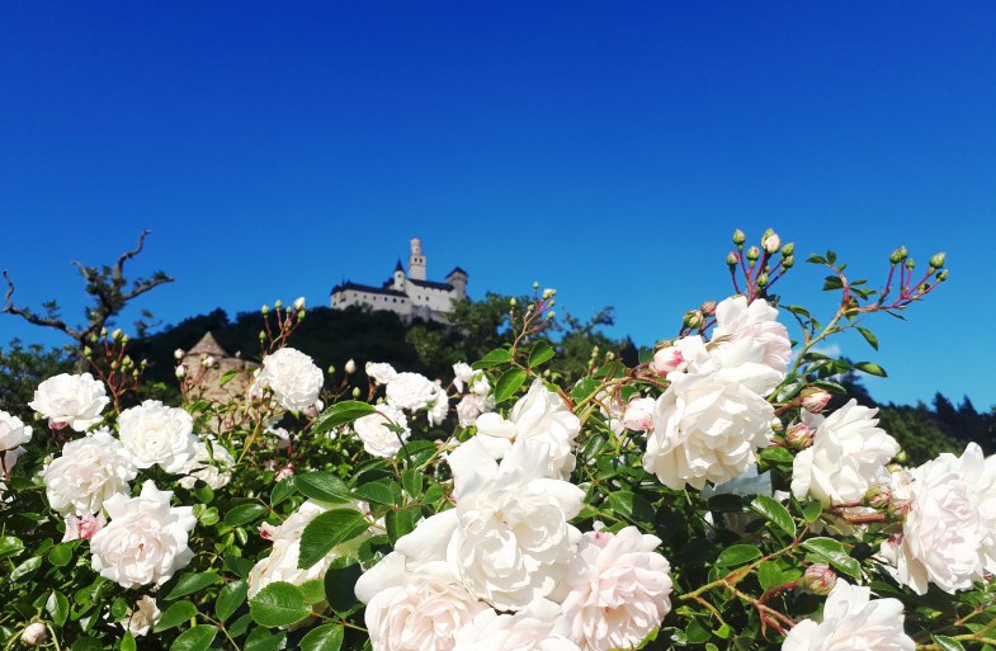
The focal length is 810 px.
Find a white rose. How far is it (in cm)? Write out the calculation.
Position in the image: (506, 524)
Edges: (509, 449), (511, 609)
Size in the image = √((511 - 509)² + (609 - 449)²) = 160 px
Real size ≈ 6.9 cm
Distance from the camera = focal length · real size / size in the image = 810 · 6.9 / 160 = 34.9 cm
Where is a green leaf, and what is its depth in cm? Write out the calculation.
Position in the image: (329, 534)
Edges: (297, 561), (360, 513)
Size in the image = √((360 - 297)² + (561 - 513)²) = 79 px
Real size ≈ 3.9 cm
Distance from the camera = focal length · real size / size in the image = 810 · 3.9 / 79 = 40.0 cm
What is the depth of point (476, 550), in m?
0.342
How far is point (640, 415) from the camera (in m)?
0.455
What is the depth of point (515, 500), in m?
0.351
